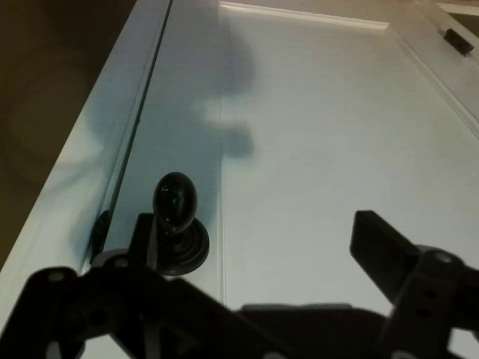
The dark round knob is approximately 1.3in in width.
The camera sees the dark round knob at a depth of 10.7in.
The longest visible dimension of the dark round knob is 1.9in.
